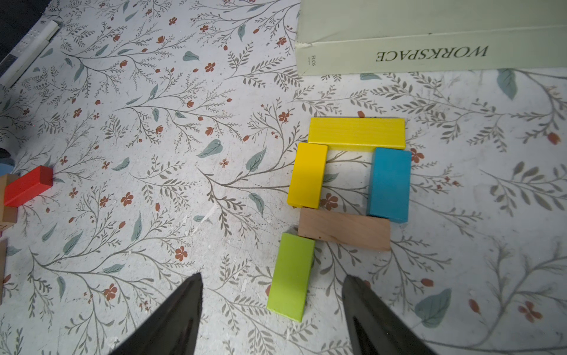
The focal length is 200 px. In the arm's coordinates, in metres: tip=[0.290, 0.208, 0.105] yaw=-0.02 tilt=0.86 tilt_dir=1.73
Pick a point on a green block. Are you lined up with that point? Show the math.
Green block: pixel (291, 277)
Going straight down, the gripper lands at: (295, 276)
Error right in the picture ≈ -0.002 m
Error up in the picture ≈ 0.000 m
Picture right, in the arm's axes = (cos(yaw), sin(yaw)) = (cos(-0.02), sin(-0.02)) = (1.000, -0.020)
Picture up, in the arm's axes = (-sin(yaw), cos(yaw)) = (0.020, 1.000)
Move = error right * picture right + error up * picture up = -0.002 * (1.000, -0.020) + 0.000 * (0.020, 1.000) = (-0.002, 0.000) m
New position = tip + move = (0.290, 0.208) + (-0.002, 0.000) = (0.288, 0.208) m
Distance to move = sqrt((-0.002)^2 + 0.000^2) = 0.002 m
Lined up (within 0.02 m)? 0.002 < 0.02, so yes
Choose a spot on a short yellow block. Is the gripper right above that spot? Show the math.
Short yellow block: pixel (306, 175)
Going straight down, the gripper lands at: (295, 276)
Error right in the picture ≈ 0.014 m
Error up in the picture ≈ 0.083 m
Picture right, in the arm's axes = (cos(yaw), sin(yaw)) = (cos(-0.02), sin(-0.02)) = (1.000, -0.020)
Picture up, in the arm's axes = (-sin(yaw), cos(yaw)) = (0.020, 1.000)
Move = error right * picture right + error up * picture up = 0.014 * (1.000, -0.020) + 0.083 * (0.020, 1.000) = (0.016, 0.083) m
New position = tip + move = (0.290, 0.208) + (0.016, 0.083) = (0.306, 0.291) m
Distance to move = sqrt(0.016^2 + 0.083^2) = 0.085 m
Lined up (within 0.02 m)? 0.085 >= 0.02, so no
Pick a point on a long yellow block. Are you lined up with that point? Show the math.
Long yellow block: pixel (356, 133)
Going straight down, the gripper lands at: (295, 276)
Error right in the picture ≈ 0.066 m
Error up in the picture ≈ 0.121 m
Picture right, in the arm's axes = (cos(yaw), sin(yaw)) = (cos(-0.02), sin(-0.02)) = (1.000, -0.020)
Picture up, in the arm's axes = (-sin(yaw), cos(yaw)) = (0.020, 1.000)
Move = error right * picture right + error up * picture up = 0.066 * (1.000, -0.020) + 0.121 * (0.020, 1.000) = (0.068, 0.120) m
New position = tip + move = (0.290, 0.208) + (0.068, 0.120) = (0.358, 0.328) m
Distance to move = sqrt(0.068^2 + 0.120^2) = 0.138 m
Lined up (within 0.02 m)? 0.138 >= 0.02, so no
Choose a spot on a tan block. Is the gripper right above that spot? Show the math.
Tan block: pixel (343, 228)
Going straight down, the gripper lands at: (295, 276)
Error right in the picture ≈ 0.044 m
Error up in the picture ≈ 0.036 m
Picture right, in the arm's axes = (cos(yaw), sin(yaw)) = (cos(-0.02), sin(-0.02)) = (1.000, -0.020)
Picture up, in the arm's axes = (-sin(yaw), cos(yaw)) = (0.020, 1.000)
Move = error right * picture right + error up * picture up = 0.044 * (1.000, -0.020) + 0.036 * (0.020, 1.000) = (0.045, 0.035) m
New position = tip + move = (0.290, 0.208) + (0.045, 0.035) = (0.335, 0.243) m
Distance to move = sqrt(0.045^2 + 0.035^2) = 0.057 m
Lined up (within 0.02 m)? 0.057 >= 0.02, so no
